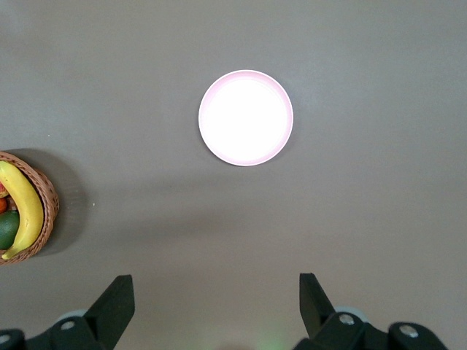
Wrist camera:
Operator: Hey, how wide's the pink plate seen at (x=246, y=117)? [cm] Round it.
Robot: 20 centimetres
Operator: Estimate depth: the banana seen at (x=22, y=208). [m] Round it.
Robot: 0.57 metres
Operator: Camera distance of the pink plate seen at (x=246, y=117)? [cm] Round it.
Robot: 60 centimetres
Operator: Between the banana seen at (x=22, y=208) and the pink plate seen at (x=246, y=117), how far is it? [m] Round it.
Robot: 0.50 metres
